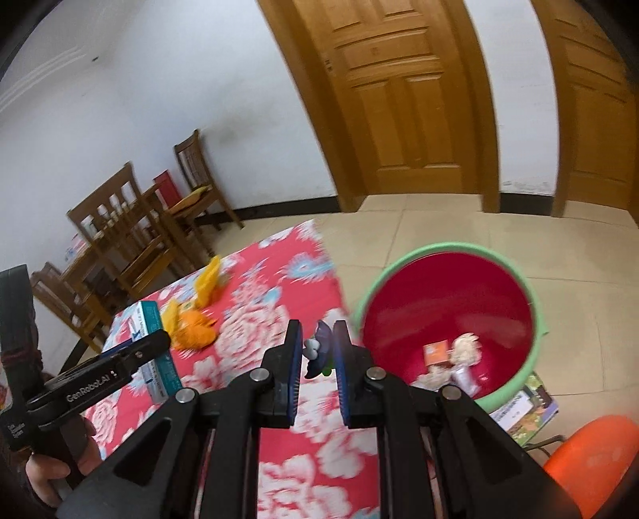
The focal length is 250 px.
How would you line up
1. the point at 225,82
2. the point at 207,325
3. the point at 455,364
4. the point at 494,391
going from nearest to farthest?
the point at 494,391 → the point at 207,325 → the point at 455,364 → the point at 225,82

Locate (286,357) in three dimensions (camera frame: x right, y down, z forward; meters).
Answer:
(-0.011, 0.035, 0.088)

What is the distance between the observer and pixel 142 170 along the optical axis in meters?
2.256

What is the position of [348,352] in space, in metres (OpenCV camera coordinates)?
(0.012, 0.034, 0.091)

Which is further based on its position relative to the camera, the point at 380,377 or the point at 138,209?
the point at 138,209

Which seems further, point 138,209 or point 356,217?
point 356,217

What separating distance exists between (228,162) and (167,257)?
938 mm

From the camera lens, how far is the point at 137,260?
1.022 metres

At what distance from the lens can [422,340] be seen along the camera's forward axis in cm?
43.2

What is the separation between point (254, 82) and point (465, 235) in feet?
4.857

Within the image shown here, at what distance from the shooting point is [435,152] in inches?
48.24

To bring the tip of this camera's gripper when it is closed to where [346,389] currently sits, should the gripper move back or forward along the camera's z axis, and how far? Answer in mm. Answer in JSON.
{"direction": "back", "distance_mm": 56}

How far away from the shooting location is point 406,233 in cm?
123.1

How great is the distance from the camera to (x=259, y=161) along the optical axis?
161.1 centimetres

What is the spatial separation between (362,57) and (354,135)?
1.726 ft

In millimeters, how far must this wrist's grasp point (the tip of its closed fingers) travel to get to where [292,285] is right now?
229

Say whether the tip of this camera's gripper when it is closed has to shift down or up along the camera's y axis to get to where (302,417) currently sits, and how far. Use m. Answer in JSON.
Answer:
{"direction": "down", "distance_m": 0.108}

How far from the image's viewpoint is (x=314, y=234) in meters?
0.447

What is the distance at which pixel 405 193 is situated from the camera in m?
1.511

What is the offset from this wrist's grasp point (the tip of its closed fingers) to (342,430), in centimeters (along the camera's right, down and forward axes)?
(2.1, 10.9, 5.1)

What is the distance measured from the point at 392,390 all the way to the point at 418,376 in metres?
0.427

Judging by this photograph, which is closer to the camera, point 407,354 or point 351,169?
point 407,354

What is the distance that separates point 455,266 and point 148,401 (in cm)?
51.0

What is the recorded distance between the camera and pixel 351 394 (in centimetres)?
7.1

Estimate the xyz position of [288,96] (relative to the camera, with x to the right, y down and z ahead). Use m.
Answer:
(-0.164, -0.967, 1.171)

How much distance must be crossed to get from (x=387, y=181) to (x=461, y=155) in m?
0.524

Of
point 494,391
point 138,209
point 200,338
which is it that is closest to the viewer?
point 494,391
